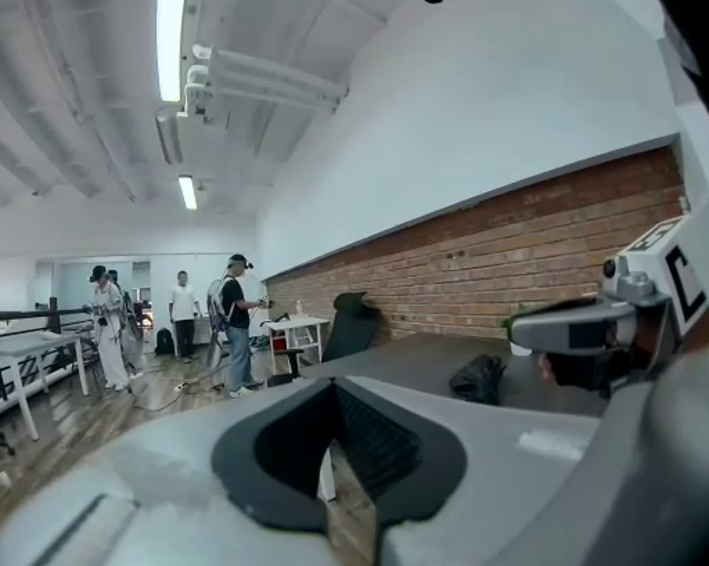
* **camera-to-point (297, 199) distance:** 2.4 m.
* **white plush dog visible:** Nope.
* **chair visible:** Yep.
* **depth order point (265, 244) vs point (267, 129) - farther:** Point (265, 244).
